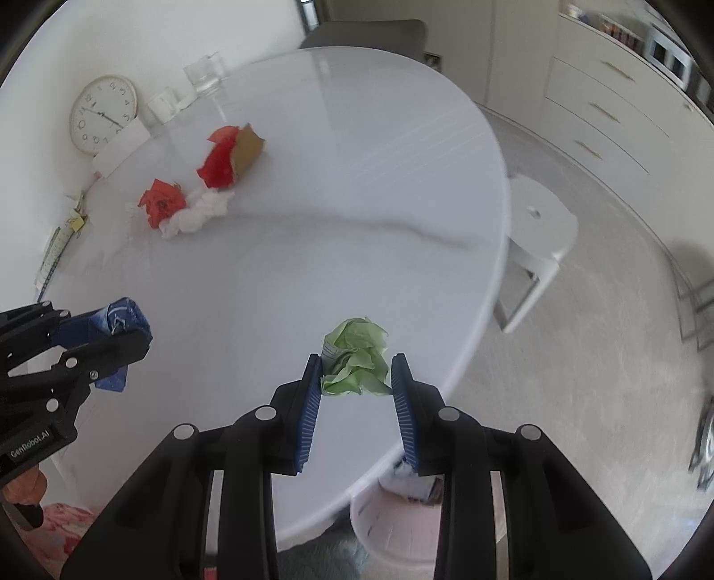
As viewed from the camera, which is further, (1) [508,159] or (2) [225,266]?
(1) [508,159]

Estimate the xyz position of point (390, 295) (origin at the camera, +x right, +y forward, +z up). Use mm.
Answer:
(28, 228, -1)

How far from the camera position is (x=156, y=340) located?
24.6 centimetres

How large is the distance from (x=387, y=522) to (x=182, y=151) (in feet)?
2.73

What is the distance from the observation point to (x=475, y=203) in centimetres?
25.4

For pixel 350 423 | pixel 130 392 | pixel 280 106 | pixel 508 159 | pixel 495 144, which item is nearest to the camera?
pixel 350 423

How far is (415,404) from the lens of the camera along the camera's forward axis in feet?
0.28

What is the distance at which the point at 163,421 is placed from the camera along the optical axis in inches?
8.16

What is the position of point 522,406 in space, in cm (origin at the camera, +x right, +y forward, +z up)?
(59.1, 79.0, -39.9)

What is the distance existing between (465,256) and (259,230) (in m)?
0.21

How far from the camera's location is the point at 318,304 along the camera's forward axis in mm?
234

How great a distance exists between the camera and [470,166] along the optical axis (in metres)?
0.28

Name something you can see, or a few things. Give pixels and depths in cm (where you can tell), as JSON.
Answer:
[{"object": "clock", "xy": [103, 113]}, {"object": "cup", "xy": [163, 107], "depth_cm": 50.0}, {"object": "pale bin", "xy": [402, 513], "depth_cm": 44.4}, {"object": "white tissue", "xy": [197, 216], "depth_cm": 28.5}, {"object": "glass", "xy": [205, 73]}, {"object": "crumpled green paper ball", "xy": [357, 357], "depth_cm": 11.9}]

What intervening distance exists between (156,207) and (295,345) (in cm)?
28.1

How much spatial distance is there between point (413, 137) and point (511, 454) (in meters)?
0.35

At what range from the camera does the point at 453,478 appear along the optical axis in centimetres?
5.2

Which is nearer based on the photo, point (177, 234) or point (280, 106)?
point (177, 234)

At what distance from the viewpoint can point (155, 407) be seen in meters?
0.21
